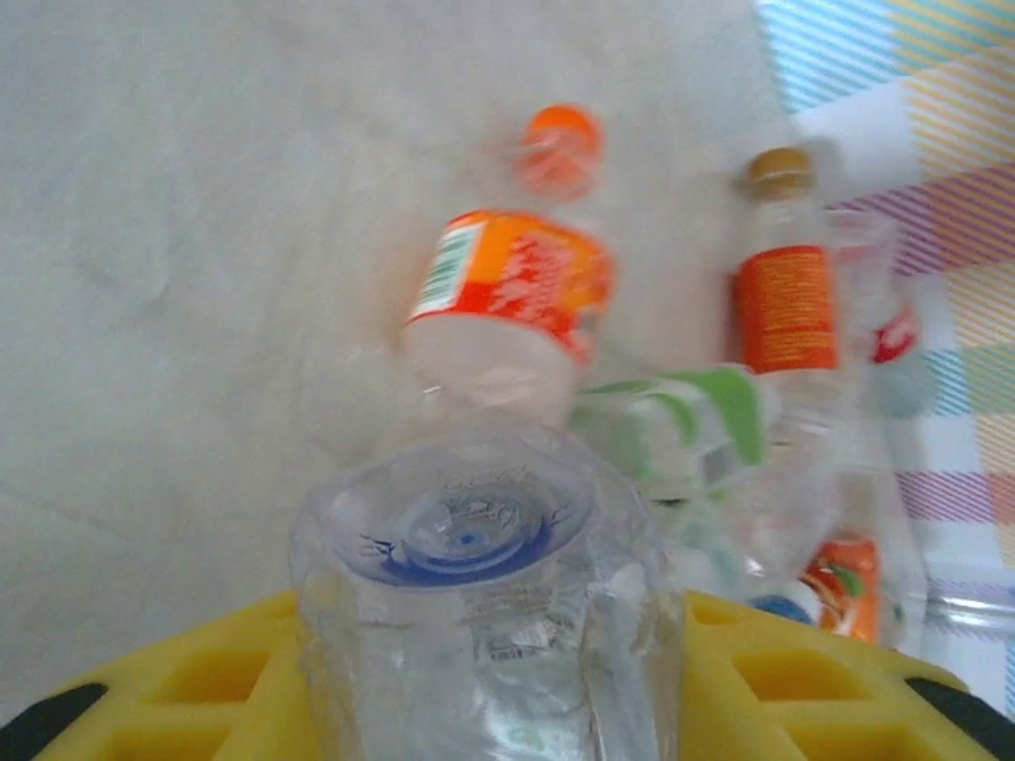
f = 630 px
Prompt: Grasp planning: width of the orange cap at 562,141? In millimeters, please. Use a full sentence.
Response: Side to side, the width of the orange cap at 562,141 is about 30mm.

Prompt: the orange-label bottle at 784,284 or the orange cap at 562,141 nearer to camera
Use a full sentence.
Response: Between the orange cap at 562,141 and the orange-label bottle at 784,284, the nearer to the camera turns out to be the orange cap.

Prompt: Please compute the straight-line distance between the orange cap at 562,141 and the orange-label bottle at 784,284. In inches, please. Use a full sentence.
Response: distance from the orange cap at 562,141 to the orange-label bottle at 784,284 is roughly 7.7in

